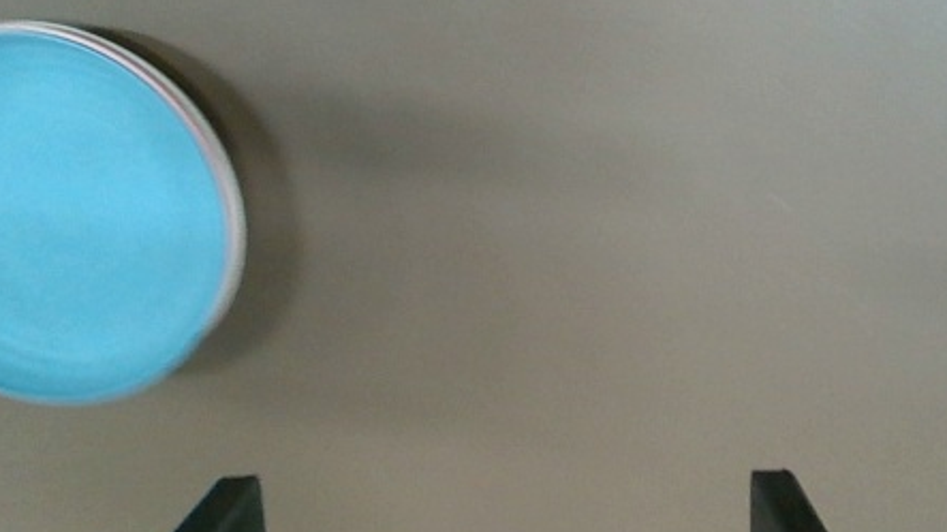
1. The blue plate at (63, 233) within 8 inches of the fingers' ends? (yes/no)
No.
